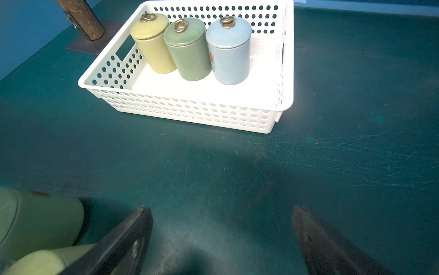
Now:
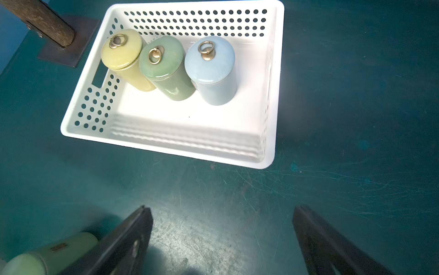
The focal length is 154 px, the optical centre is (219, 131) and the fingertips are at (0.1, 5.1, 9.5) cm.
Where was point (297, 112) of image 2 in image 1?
[308, 92]
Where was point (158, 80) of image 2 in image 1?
[180, 46]
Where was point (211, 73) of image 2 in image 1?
[230, 37]
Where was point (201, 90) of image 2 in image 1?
[218, 59]
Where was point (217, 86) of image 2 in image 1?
[234, 54]
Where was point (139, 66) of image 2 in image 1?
[164, 37]
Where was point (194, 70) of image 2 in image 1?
[215, 36]
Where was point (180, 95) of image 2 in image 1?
[196, 72]
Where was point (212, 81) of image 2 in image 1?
[231, 46]
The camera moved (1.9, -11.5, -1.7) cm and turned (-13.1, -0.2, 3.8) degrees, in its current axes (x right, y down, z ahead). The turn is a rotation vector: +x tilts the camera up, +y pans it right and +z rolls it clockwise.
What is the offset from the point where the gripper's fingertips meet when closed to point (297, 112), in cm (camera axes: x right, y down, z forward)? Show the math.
Same point in image 1: (308, 92)
Lens distortion: small
Without the rotation = (308, 92) rotated by (13.1, 0.2, -3.8) degrees = (313, 45)
Shift in y = 45 - 112 = -67 px
Pixels from centre = 45 - 131 = -86 px
Depth = (focal length * move down - pixels from centre * move ahead) / shift = (154 * (-11.5) - (-86) * (-1.7)) / (-67) = (-1771 - 146.2) / (-67) = -1917.2 / (-67) = 28.6 cm
Right of the camera ≈ 14.5 cm
Down from the camera ≈ -3.3 cm
From the fingertips = (right, down, depth) - fingertips = (14.5, -3.3, 28.6) - (0.1, 5.1, 9.5) = (14.4, -8.4, 19.1) cm
Between the fingers? no
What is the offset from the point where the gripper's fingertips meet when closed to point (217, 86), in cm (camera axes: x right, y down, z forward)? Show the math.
Same point in image 1: (234, 54)
Lens distortion: small
Without the rotation = (234, 54) rotated by (13.1, 0.2, -3.8) degrees = (230, 2)
Shift in y = 2 - 86 = -84 px
Pixels from centre = 2 - 131 = -129 px
Depth = (focal length * move down - pixels from centre * move ahead) / shift = (154 * (-11.5) - (-129) * (-1.7)) / (-84) = (-1771 - 219.3) / (-84) = -1990.3 / (-84) = 23.7 cm
Right of the camera ≈ -0.2 cm
Down from the camera ≈ -6.5 cm
From the fingertips = (right, down, depth) - fingertips = (-0.2, -6.5, 23.7) - (0.1, 5.1, 9.5) = (-0.3, -11.6, 14.2) cm
Between the fingers? no
